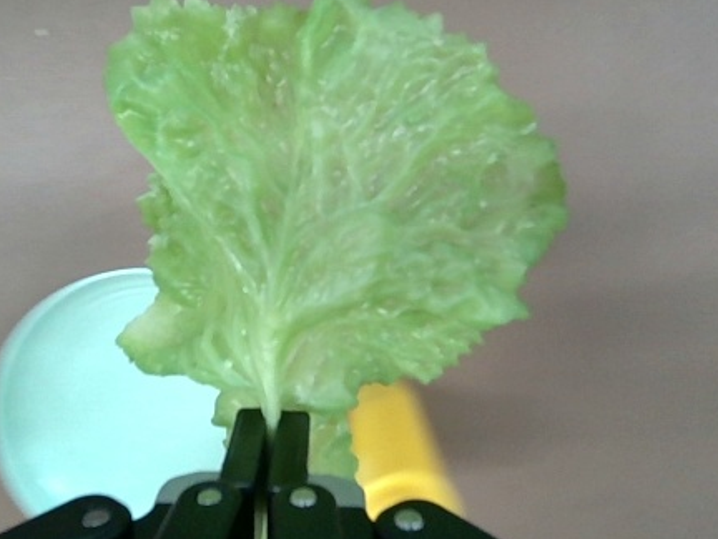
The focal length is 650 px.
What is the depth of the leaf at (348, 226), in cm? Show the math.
Actual span ≈ 10.6 cm
Endpoints: (151, 237), (564, 216)
Span in the image = √((564 − 151)² + (237 − 216)²) = 414 px
Depth = focal length × actual span / span in the image = 650 × 10.6 / 414 = 16.6 cm
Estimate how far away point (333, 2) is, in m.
0.157
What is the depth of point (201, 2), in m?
0.158
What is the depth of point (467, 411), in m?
0.424
